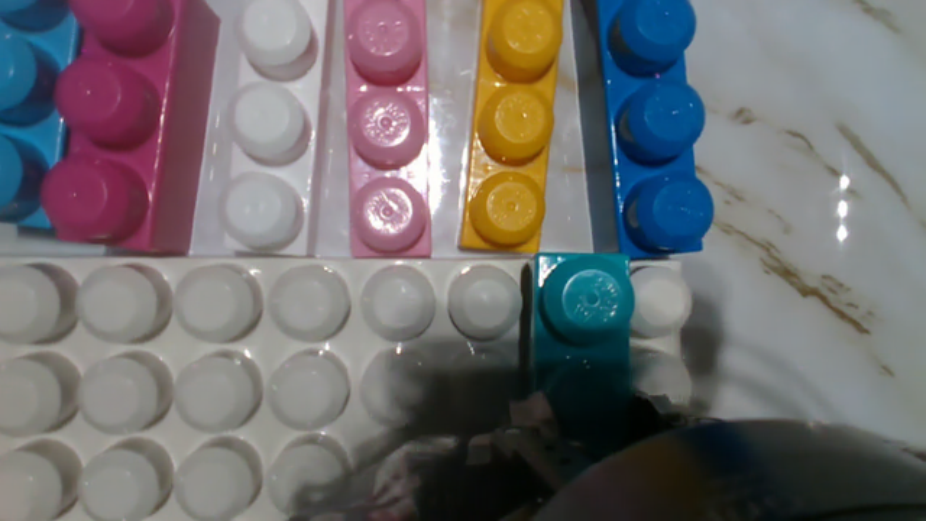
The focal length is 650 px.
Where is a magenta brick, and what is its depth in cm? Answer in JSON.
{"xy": [133, 89], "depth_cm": 21.0}
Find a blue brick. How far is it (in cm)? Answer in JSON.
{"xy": [583, 290], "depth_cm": 19.7}
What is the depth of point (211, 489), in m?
0.231
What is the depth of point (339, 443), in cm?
24.3
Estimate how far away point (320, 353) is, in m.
0.239
